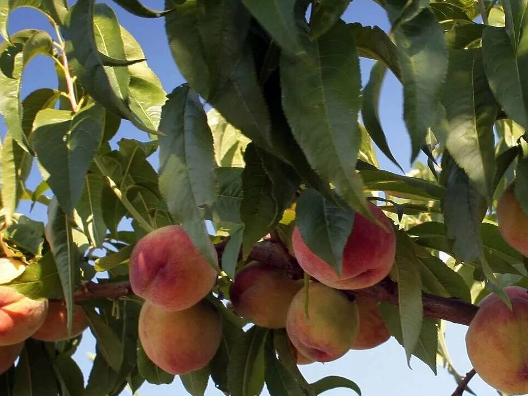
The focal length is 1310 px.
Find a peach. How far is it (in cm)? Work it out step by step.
Location: (355, 254)
Edges: (305, 270), (396, 238)
Size in pixels = √((396 - 305)² + (270 - 238)²) = 96 px
True size ≈ 6.6 cm
Depth = focal length × true size / size in pixels = 1310 × 6.6 / 96 = 90.1 cm
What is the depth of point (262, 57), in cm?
78.4
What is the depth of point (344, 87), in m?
0.728
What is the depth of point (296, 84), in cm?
73.2
